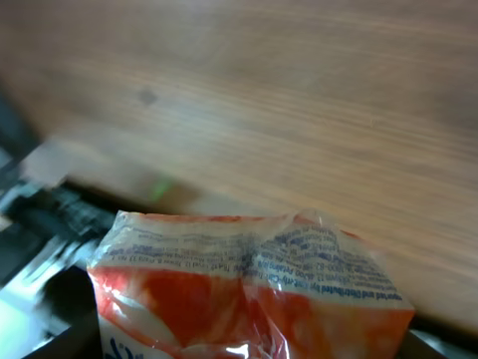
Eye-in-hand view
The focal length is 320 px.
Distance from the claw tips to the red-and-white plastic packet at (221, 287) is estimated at 3.2 cm.
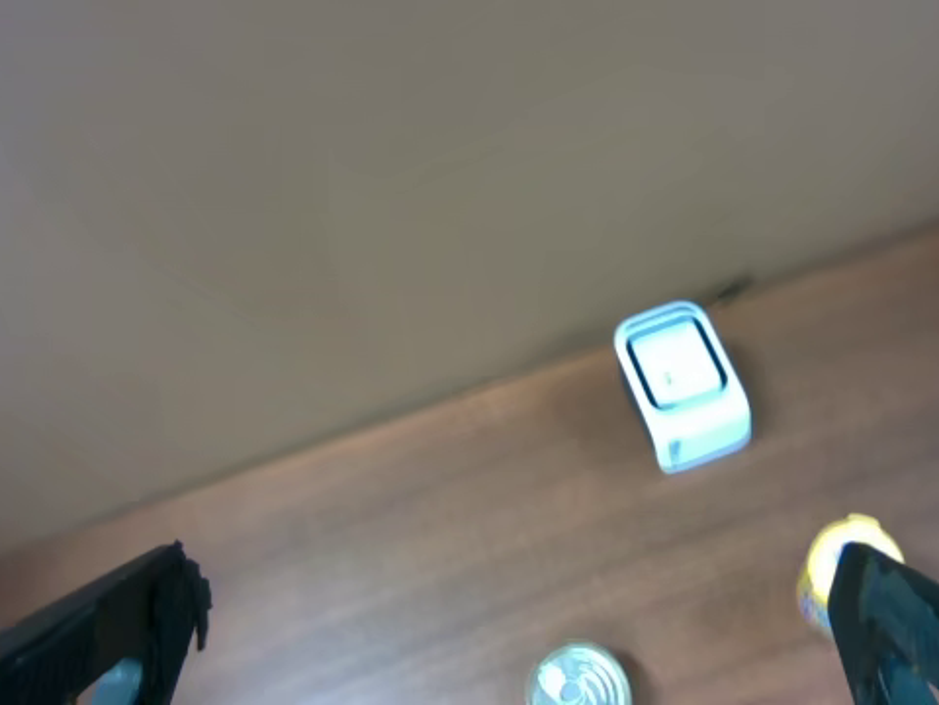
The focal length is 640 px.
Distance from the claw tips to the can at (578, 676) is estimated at 43.2 cm.
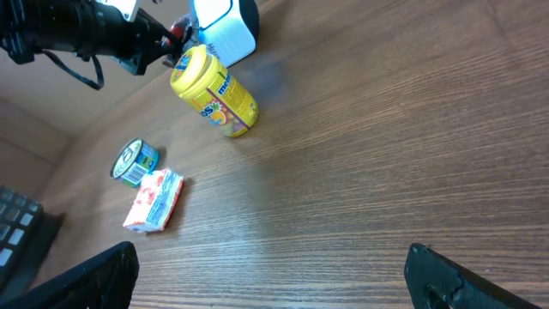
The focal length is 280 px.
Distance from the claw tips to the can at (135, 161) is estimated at 36.3 cm.
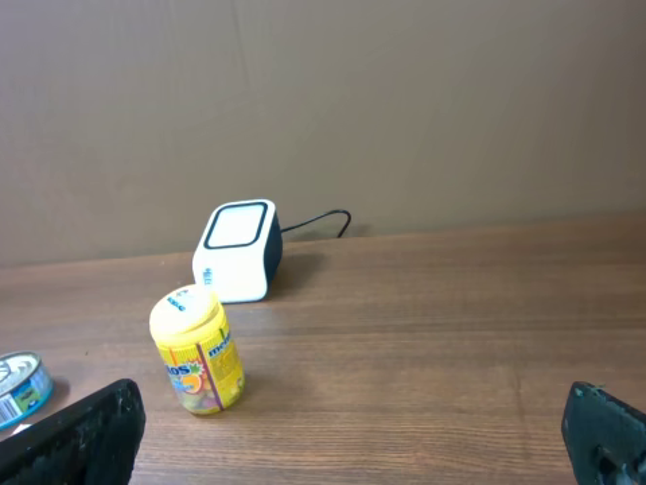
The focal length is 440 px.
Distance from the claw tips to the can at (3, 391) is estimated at 42.6 cm.
